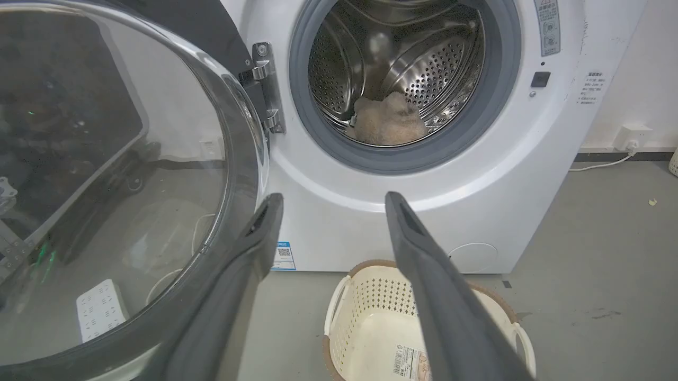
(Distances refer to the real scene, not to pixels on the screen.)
**Estimate the distance that separates pixel column 606, row 198 and pixel column 423, row 15. Tell me briefly.**
Somewhere around 86.9 cm.

**Estimate the distance that separates pixel column 538, row 220 and pixel column 389, row 290. Tell me briefly.**
Somewhere around 33.5 cm.

**Estimate the distance that separates pixel column 306, row 314 and pixel column 576, row 137. Tell me briefly.**
Somewhere around 62.4 cm.

**Is pixel column 306, row 314 less than 50 cm away from where the picture was taken? Write 1 for yes and 0 for no.**
0

**What distance is pixel column 606, row 198 from the camera at? Tell me briefly.**
It's roughly 84.0 cm from the lens.

**For this image, determine the depth of pixel column 538, row 220. Tell me briefly.**
I'd estimate 51.0 cm.

**Distance of pixel column 576, row 137 from the lens? Tell me briefly.**
Approximately 40.1 cm.

**Pixel column 423, row 15 is less than 25 cm from camera, true? Write 1 for yes and 0 for no.**
0

